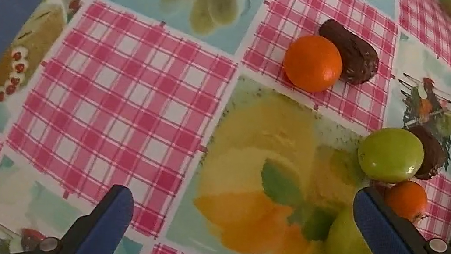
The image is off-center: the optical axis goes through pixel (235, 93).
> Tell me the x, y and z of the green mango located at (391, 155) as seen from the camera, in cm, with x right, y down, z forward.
(9.7, 3.0, 15.3)
